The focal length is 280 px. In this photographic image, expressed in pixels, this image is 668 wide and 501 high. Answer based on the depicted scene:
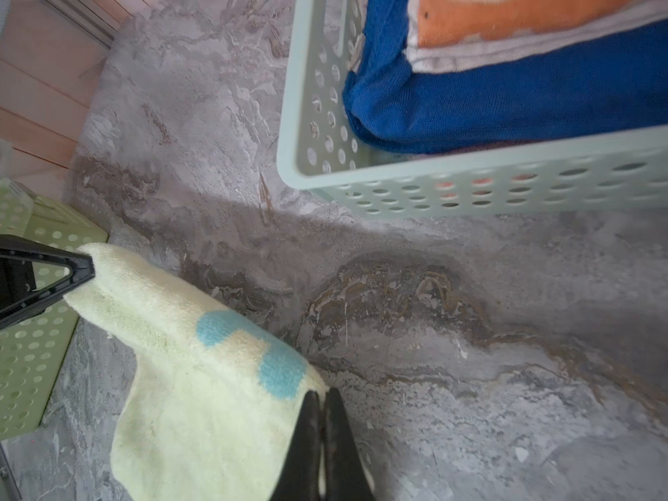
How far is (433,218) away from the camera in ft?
0.592

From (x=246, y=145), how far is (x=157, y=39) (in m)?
0.315

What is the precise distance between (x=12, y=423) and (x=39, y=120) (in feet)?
1.619

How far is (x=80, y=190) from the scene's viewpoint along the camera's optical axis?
44.6cm

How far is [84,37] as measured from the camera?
0.528 meters

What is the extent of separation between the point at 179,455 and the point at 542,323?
10.59 inches

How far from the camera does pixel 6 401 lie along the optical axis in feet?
1.047

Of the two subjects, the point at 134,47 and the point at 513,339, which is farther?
the point at 134,47

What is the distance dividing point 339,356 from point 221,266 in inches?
5.47

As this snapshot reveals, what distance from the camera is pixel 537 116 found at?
0.450 feet

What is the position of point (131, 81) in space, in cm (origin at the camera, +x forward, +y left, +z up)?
(43.4, 32.9, 25.8)

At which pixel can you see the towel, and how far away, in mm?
[198, 391], 216 mm

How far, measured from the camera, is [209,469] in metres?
0.205

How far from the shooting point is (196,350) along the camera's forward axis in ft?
0.555

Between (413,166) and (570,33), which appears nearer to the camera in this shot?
(413,166)

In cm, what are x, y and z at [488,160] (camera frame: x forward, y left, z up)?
(9.4, -5.0, 2.8)

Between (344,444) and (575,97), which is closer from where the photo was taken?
(344,444)

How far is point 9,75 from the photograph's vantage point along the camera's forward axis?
45.8cm
